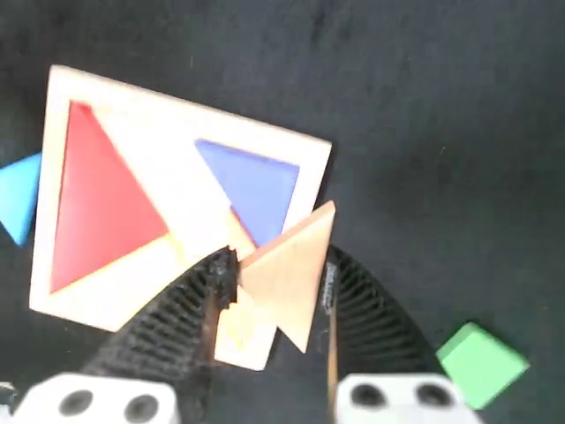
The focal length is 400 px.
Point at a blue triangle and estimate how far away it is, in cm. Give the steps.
Location: (20, 176)
Opposite edges: (13, 238), (21, 160)
Span in the image = sqrt((21 - 13)^2 + (238 - 160)^2) = 78 px
Real span ≈ 3.8 cm
Distance from the camera = focal length * real span / span in the image = 400 * 3.8 / 78 = 19.5 cm
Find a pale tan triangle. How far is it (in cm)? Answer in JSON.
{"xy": [281, 273], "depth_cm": 12.3}
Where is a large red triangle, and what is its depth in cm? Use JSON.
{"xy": [109, 218], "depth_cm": 18.9}
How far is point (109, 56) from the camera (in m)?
0.17
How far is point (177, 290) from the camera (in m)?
0.11
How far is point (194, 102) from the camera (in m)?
0.18
